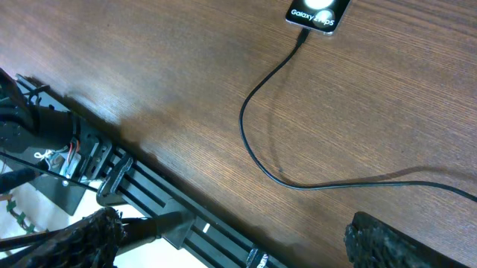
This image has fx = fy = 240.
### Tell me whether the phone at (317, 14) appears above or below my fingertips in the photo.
above

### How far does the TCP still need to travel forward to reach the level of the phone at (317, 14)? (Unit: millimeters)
289 millimeters

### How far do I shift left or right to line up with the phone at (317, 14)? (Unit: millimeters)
106 millimeters right

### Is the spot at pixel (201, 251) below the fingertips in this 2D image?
yes

